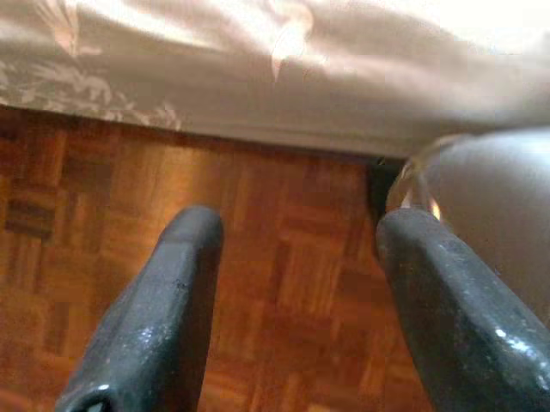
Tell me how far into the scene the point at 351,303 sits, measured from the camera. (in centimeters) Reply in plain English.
From where the picture was taken, the point at 351,303 is about 67.5 centimeters away.
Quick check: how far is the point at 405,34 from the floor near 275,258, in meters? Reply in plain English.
Measured in 3D, the distance from the point at 405,34 to the floor near 275,258 is 0.530 meters.
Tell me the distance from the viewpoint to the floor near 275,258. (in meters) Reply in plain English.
The z-distance from the camera to the floor near 275,258 is 0.699 meters.
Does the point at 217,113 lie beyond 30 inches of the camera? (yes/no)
No
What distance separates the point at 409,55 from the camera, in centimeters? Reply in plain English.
The estimated depth of the point at 409,55 from the camera is 23.1 centimeters.
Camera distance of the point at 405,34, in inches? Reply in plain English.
Measured from the camera, the point at 405,34 is 8.9 inches away.
